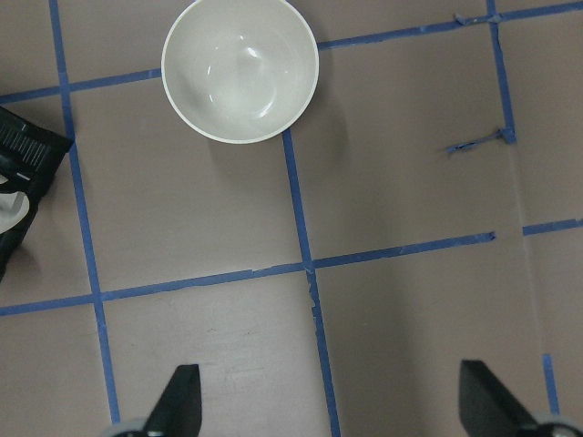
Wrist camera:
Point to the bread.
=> Bread not visible.
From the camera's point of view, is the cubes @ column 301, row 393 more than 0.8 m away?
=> No cubes visible.
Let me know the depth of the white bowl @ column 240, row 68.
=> Approx. 0.459 m.
